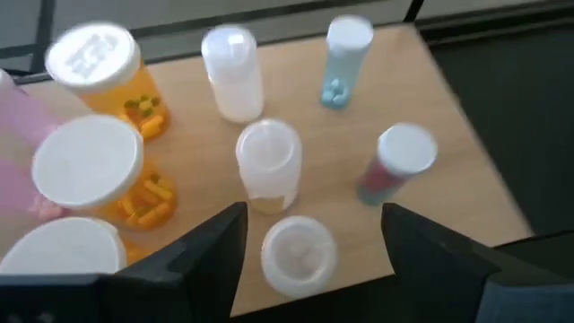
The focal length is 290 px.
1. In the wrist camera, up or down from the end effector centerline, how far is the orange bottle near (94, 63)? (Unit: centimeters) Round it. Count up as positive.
5
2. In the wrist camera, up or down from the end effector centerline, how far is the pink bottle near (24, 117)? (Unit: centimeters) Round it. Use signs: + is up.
2
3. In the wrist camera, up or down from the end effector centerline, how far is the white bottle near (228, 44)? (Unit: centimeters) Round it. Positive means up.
6
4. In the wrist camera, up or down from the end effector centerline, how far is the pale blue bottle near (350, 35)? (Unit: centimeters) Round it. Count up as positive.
7
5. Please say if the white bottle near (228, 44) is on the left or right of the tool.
left
